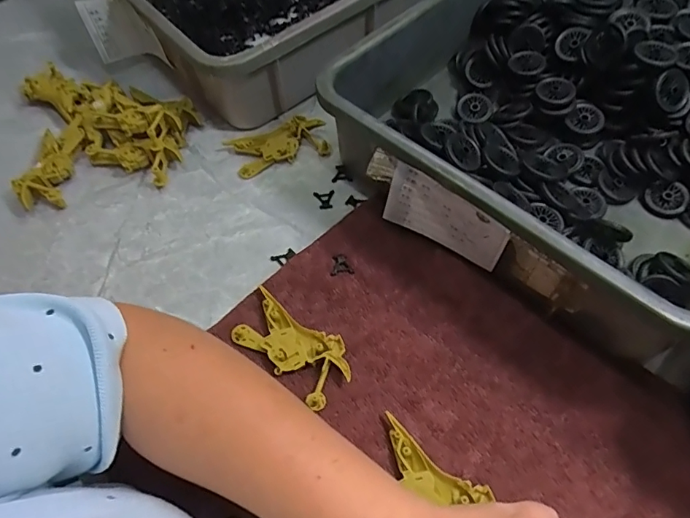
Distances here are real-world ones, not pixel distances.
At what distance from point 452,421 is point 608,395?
0.116 metres

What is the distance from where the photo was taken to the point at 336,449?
0.267 meters

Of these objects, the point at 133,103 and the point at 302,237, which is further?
the point at 133,103

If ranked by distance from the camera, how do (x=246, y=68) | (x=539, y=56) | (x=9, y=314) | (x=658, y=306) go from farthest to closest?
(x=539, y=56)
(x=246, y=68)
(x=658, y=306)
(x=9, y=314)

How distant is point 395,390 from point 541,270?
5.67 inches

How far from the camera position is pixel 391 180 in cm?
40.3

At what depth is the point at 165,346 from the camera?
27.5 cm

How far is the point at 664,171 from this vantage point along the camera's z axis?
1.439 ft

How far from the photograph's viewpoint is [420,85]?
536 mm

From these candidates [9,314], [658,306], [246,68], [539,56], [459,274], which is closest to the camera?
[9,314]

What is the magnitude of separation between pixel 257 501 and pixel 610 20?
20.78 inches

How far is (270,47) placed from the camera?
45.1 centimetres

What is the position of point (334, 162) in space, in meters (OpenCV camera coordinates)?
(-0.011, -0.100, 0.496)

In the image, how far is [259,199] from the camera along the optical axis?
48.5 centimetres

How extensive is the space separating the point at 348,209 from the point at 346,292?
0.312ft

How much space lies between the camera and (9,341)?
0.757 feet

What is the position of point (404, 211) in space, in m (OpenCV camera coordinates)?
(0.052, -0.041, 0.416)

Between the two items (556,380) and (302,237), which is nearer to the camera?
(556,380)

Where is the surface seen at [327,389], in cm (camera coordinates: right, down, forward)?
(-1.3, 10.0, 36.8)

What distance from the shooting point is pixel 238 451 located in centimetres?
25.8

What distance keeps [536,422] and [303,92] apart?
1.310 feet

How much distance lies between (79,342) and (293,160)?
0.303 metres

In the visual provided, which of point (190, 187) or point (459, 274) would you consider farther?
point (190, 187)
